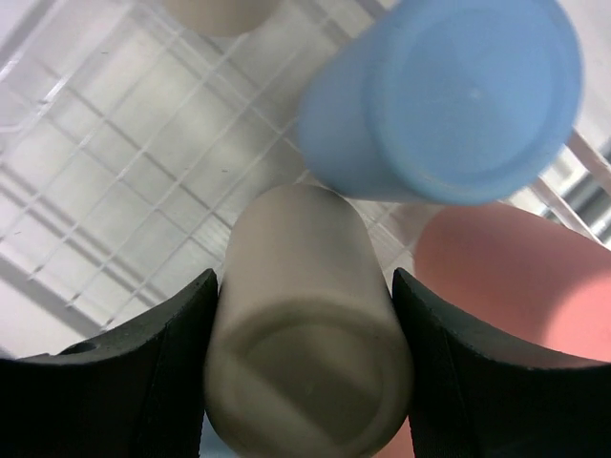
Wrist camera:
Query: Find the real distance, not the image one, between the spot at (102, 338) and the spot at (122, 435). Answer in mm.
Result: 23
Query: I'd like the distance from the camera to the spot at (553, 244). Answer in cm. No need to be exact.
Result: 15
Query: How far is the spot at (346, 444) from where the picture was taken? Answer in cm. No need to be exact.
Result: 11
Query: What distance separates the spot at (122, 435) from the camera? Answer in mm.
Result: 69
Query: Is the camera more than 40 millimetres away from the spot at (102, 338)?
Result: yes
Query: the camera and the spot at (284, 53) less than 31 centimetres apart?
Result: yes
